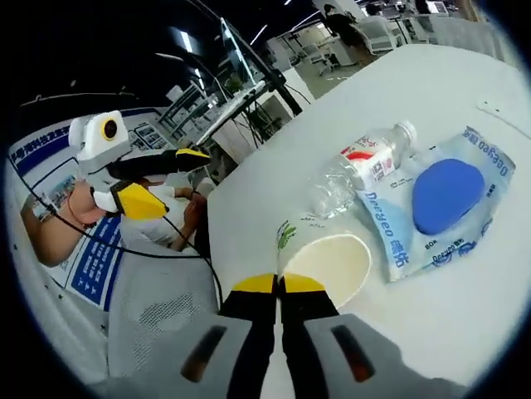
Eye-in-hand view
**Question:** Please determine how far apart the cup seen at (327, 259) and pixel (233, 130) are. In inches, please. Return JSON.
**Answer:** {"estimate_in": 70.4}

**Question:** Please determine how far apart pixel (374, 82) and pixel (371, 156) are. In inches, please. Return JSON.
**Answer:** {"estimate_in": 15.0}

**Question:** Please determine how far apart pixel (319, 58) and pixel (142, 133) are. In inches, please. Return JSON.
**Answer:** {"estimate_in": 182.7}

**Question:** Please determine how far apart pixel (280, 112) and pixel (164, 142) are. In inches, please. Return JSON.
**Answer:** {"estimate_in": 138.4}

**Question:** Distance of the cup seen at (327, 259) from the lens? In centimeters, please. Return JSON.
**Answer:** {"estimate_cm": 10.2}

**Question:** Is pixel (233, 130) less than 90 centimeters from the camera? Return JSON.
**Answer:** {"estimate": false}

